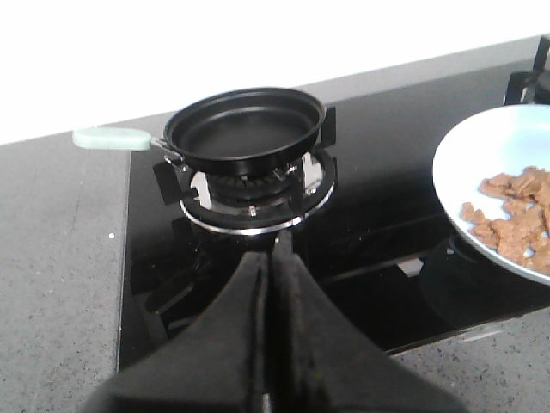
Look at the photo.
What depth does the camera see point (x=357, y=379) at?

6.1 cm.

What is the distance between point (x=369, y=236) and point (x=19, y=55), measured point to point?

54.1 cm.

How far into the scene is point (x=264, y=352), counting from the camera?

8.5 cm.

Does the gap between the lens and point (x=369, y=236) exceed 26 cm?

Yes.

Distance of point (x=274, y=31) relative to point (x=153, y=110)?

23.2 cm.

